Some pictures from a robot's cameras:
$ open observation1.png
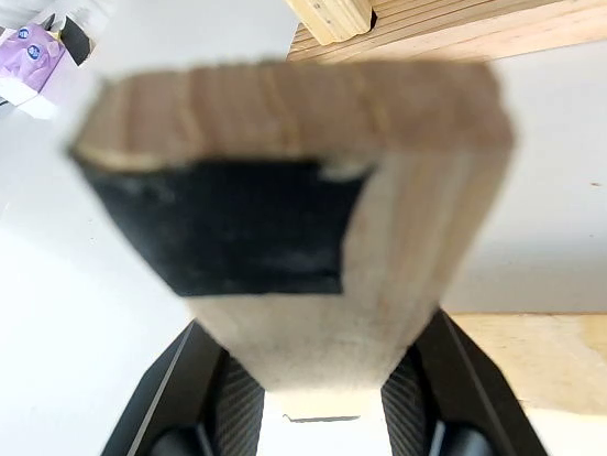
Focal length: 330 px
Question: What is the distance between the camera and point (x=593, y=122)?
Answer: ~15.3 cm

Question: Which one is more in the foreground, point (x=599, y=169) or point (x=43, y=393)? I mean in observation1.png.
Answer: point (x=599, y=169)

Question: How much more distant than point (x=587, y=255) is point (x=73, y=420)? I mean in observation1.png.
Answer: ~9.0 cm

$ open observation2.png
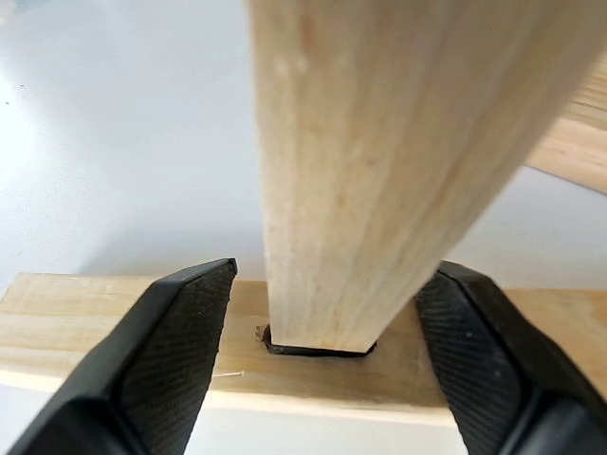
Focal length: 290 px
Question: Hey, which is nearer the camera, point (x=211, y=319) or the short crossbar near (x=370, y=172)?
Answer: the short crossbar near (x=370, y=172)

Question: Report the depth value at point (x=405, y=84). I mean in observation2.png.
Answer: ~2.8 cm

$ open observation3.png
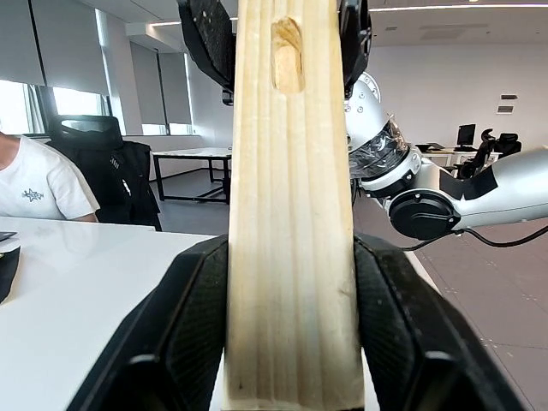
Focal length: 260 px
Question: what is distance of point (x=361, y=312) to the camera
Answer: ~7.6 cm

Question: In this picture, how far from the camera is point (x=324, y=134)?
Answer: ~9.2 cm

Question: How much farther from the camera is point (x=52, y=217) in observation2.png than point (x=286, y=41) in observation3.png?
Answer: 4.6 cm

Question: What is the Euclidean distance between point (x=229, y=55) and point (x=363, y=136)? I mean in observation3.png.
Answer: ~17.7 cm

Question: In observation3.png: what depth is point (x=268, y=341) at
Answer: ~7.6 cm

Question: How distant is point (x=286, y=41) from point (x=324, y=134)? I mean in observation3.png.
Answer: ~4.5 cm

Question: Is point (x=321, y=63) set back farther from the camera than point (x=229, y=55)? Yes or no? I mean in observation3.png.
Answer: no

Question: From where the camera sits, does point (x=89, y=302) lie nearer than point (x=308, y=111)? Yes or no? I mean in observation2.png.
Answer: no

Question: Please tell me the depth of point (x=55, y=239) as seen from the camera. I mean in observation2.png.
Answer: ~14.3 cm

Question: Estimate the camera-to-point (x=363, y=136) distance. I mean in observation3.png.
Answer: ~26.7 cm

